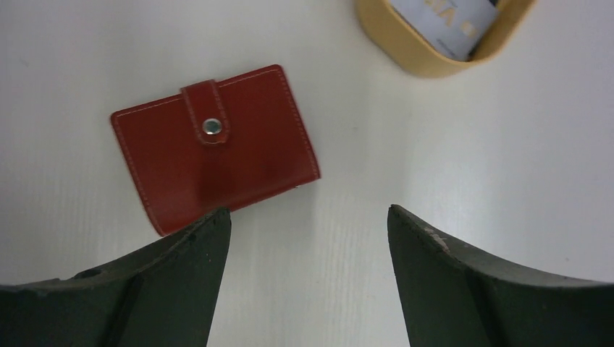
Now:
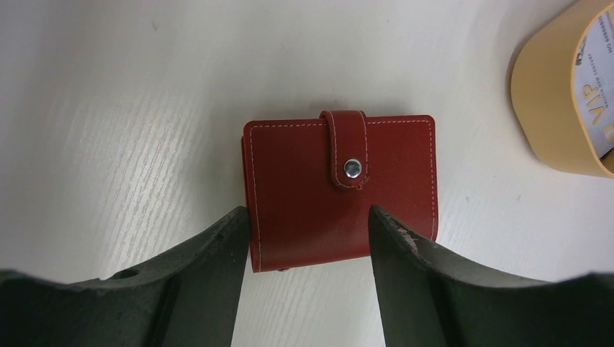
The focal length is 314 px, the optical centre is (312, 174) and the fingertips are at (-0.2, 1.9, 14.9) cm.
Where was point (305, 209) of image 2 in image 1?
[183, 171]
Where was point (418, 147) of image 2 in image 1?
[274, 93]
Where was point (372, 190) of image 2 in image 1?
[239, 141]
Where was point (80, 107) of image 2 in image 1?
out of view
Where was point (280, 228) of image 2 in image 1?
[166, 191]
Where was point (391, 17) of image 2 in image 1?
out of view
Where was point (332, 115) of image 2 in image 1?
[185, 89]
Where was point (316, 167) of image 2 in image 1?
[183, 134]
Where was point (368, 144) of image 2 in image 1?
[223, 103]
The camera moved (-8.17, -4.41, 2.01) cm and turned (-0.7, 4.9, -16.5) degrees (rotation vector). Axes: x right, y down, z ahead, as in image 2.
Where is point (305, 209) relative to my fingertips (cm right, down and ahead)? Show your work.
In image 1: (183, 171)
Lens distortion: small
Without the rotation = (183, 171) rotated by (0.7, -4.9, 16.5) degrees = (158, 125)
Shift in x = 158 - 305 = -147 px
Pixels from centre = 158 - 312 = -154 px
Depth = (focal length · move right - pixels from centre · move ahead) / shift = (314 · (-8.17) - (-154) · 2.01) / (-147) = (-2565.38 - (-309.54)) / (-147) = -2255.84 / (-147) = 15.3 cm
Right of the camera = (x - centre x) · depth / focal length = (305 - 312) · 15.3 / 314 = -0.3 cm
Down from the camera = (y - centre y) · depth / focal length = (209 - 174) · 15.3 / 314 = 1.7 cm
From the fingertips = (right, down, depth) - fingertips = (-0.3, 1.7, 15.3) - (-0.2, 1.9, 14.9) = (-0.1, -0.2, 0.4) cm
Between the fingers? yes
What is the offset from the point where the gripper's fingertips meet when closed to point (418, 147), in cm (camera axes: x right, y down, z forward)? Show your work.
In image 1: (274, 93)
Lens distortion: small
Without the rotation = (274, 93) rotated by (0.7, -4.9, 16.5) degrees = (272, 77)
Shift in x = 272 - 418 = -146 px
Pixels from centre = 272 - 312 = -40 px
Depth = (focal length · move right - pixels from centre · move ahead) / shift = (314 · (-8.17) - (-40) · 2.01) / (-146) = (-2565.38 - (-80.4)) / (-146) = -2484.98 / (-146) = 17.0 cm
Right of the camera = (x - centre x) · depth / focal length = (418 - 312) · 17.0 / 314 = 5.7 cm
Down from the camera = (y - centre y) · depth / focal length = (147 - 174) · 17.0 / 314 = -1.5 cm
From the fingertips = (right, down, depth) - fingertips = (5.7, -1.5, 17.0) - (-0.2, 1.9, 14.9) = (5.9, -3.4, 2.1) cm
Between the fingers? no
